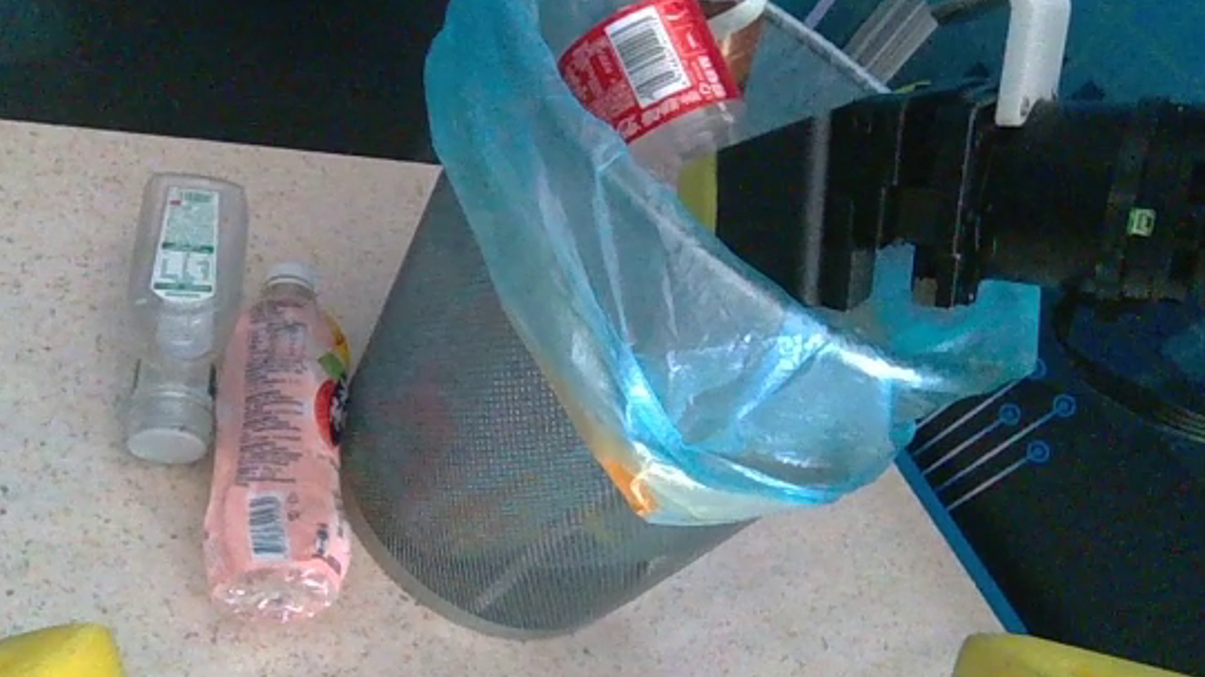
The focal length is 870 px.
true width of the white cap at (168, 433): 4 centimetres
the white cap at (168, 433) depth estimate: 43 centimetres
